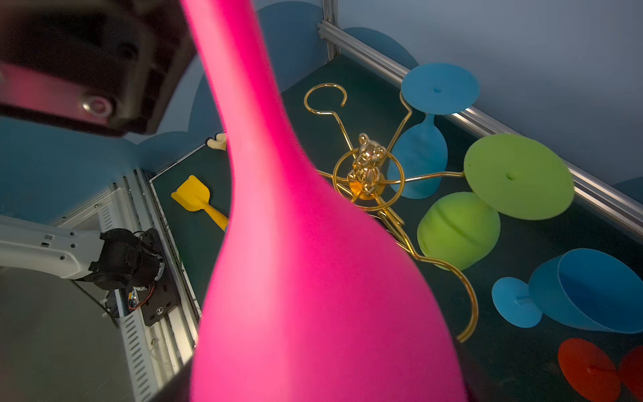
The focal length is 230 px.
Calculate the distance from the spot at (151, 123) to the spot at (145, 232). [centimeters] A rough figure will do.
Looks like 59 centimeters.
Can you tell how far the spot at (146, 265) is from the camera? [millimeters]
456 millimeters.
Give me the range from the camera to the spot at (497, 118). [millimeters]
It's 507 millimeters away.
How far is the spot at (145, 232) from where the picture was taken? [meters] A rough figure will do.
Approximately 0.54 meters.
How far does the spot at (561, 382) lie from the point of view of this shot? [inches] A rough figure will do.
Estimated at 13 inches.
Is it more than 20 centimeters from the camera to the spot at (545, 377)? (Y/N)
Y
